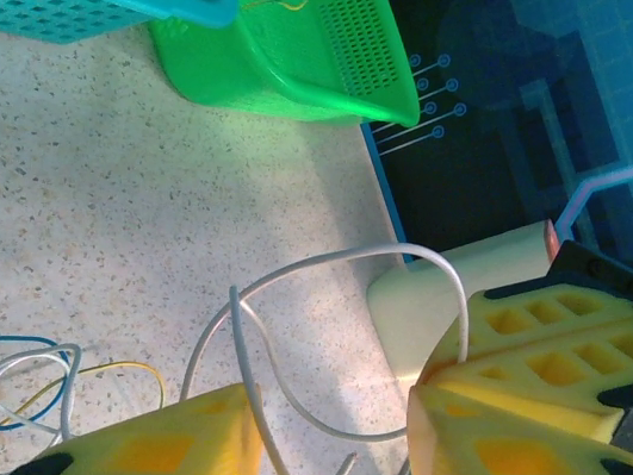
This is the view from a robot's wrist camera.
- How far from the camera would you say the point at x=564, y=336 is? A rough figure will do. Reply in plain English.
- The distance from the camera to the point at x=564, y=336 is 0.11 m.
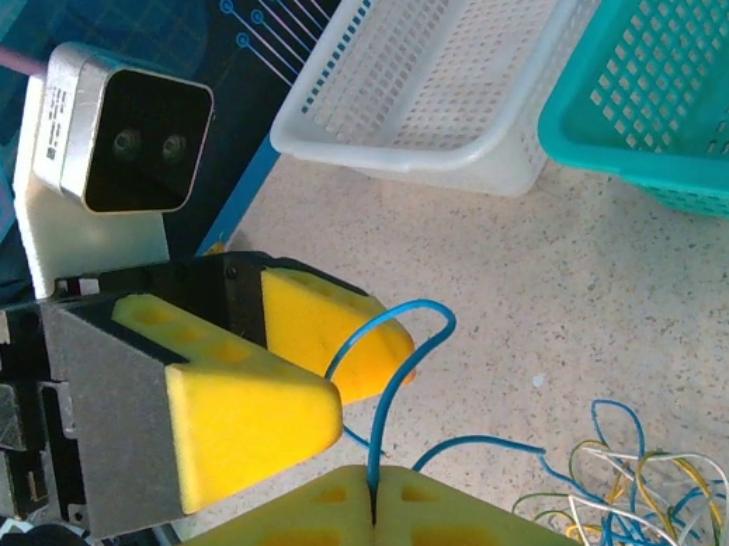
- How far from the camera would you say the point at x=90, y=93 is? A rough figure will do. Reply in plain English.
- The distance from the camera to the point at x=90, y=93 is 0.15 m.
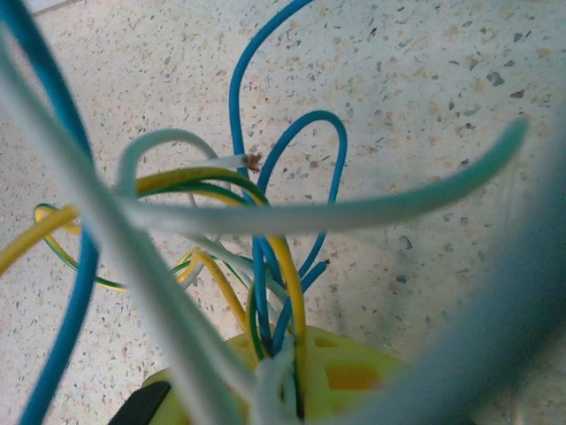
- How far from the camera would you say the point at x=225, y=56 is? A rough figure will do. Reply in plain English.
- The distance from the camera to the point at x=225, y=56 is 0.16 m.
